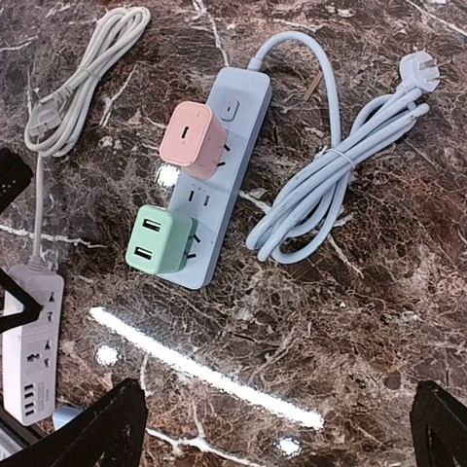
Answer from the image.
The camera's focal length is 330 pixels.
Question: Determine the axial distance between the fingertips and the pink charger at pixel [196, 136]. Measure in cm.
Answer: About 14.1cm, forward only.

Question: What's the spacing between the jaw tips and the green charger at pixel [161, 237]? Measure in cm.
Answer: My estimate: 13.1cm.

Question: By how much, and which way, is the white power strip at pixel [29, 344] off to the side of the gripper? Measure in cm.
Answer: Approximately 22.6cm left.

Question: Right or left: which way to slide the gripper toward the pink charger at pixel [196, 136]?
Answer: Left.

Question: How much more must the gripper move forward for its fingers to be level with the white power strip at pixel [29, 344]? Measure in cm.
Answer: Still 10.3cm.

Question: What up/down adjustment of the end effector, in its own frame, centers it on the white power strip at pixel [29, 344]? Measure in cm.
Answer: It's 10.3cm down.

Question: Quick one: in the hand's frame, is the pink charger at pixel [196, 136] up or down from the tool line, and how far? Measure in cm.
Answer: It's 5.7cm up in the gripper's frame.

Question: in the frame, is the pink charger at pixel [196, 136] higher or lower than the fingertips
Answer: The pink charger at pixel [196, 136] is higher in the frame.

